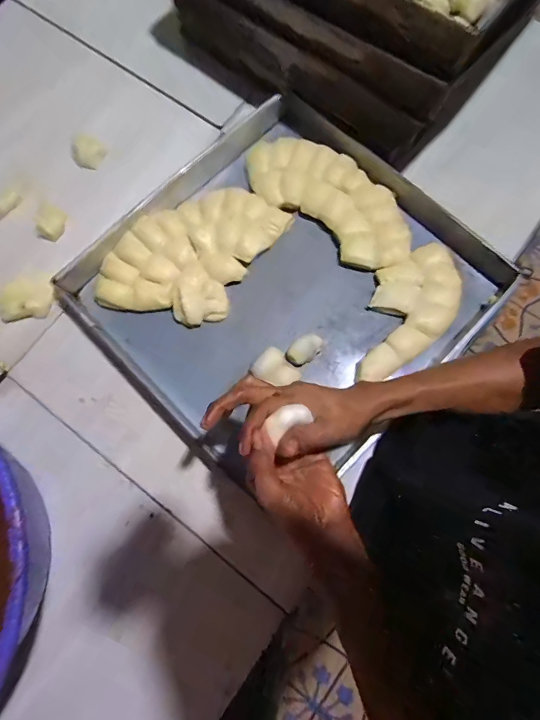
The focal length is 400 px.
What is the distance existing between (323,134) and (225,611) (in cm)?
68.7

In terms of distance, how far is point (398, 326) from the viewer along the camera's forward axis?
552 mm

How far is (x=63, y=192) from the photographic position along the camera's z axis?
0.76 meters

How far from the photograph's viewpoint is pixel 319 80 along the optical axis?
563 mm

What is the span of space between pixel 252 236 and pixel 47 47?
0.48m

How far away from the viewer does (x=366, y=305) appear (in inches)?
22.43

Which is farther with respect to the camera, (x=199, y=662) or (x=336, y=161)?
(x=336, y=161)

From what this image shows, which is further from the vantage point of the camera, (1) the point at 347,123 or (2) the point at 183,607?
(1) the point at 347,123

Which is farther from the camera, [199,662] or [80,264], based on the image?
[80,264]

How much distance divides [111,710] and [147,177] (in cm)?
86.0

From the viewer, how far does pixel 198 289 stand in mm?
563

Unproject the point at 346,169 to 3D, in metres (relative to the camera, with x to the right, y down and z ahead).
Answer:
(0.117, -0.292, 0.609)

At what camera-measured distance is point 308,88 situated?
1.913ft

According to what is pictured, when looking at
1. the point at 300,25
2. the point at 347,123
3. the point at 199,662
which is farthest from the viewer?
the point at 347,123

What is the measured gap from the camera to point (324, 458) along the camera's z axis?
1.254 ft

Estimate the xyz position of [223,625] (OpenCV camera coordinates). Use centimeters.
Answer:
(-5.7, 32.8, 49.1)

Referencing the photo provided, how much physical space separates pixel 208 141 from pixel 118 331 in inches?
15.23

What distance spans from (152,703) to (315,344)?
57.5 centimetres

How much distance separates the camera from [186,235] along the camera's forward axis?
583 millimetres

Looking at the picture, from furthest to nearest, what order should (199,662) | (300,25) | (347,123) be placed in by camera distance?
(347,123) > (300,25) > (199,662)

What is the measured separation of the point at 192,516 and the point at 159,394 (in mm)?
167

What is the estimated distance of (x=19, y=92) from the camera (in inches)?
26.93

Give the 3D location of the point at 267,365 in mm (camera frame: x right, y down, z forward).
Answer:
(-4, 7, 548)
